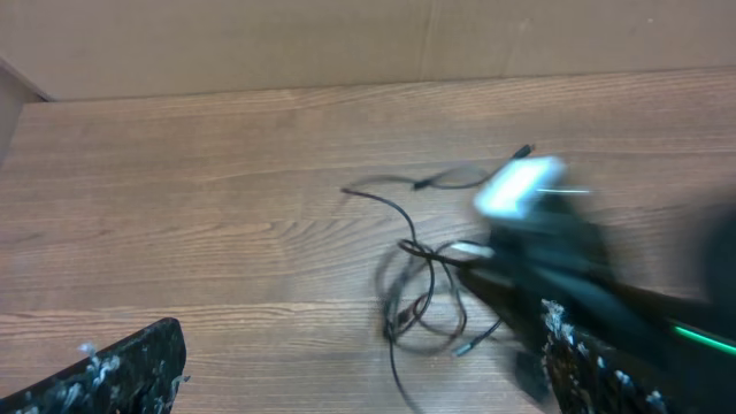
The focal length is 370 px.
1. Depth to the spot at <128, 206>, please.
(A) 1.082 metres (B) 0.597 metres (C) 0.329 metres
(B) 0.597 metres
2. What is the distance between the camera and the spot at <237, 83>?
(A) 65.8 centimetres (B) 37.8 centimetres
(A) 65.8 centimetres
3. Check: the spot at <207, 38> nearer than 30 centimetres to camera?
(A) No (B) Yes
(A) No
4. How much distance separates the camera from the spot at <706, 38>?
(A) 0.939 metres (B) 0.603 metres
(B) 0.603 metres
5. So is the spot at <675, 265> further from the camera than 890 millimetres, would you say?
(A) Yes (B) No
(B) No
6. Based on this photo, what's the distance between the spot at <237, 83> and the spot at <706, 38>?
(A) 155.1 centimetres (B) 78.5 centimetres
(B) 78.5 centimetres
